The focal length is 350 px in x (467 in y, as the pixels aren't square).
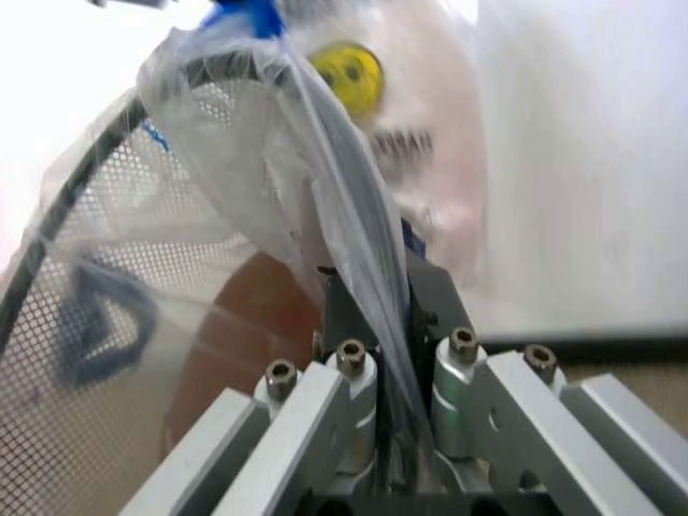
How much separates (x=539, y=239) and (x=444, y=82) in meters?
0.240

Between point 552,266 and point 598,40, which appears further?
point 552,266

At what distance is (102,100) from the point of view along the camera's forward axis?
508mm

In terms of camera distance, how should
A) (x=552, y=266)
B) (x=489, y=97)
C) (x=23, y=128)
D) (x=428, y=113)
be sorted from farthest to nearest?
(x=23, y=128) → (x=552, y=266) → (x=489, y=97) → (x=428, y=113)

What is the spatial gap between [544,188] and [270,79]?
0.422 meters

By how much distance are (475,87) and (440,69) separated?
0.120 feet

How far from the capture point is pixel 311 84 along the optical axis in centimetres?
11.7

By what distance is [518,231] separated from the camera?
46.4 centimetres

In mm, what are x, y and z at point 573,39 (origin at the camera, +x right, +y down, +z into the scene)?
(251, -179, 374)

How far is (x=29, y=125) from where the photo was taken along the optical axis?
54.8 cm

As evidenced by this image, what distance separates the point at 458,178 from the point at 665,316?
37.1 cm

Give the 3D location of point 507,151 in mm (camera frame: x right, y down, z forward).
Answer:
(205, -101, 429)

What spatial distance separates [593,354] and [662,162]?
0.714 feet

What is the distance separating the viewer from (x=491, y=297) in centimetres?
50.9

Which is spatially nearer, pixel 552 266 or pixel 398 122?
pixel 398 122

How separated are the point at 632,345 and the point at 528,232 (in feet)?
0.689

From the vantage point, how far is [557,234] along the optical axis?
45.7cm

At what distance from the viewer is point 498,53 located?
1.286ft

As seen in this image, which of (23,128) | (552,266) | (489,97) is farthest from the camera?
(23,128)

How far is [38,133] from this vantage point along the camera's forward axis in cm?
55.1

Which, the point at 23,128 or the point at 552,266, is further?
the point at 23,128

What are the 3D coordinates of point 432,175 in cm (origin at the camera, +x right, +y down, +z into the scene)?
(9.6, -6.7, 36.8)

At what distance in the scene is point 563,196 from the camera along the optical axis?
17.23 inches
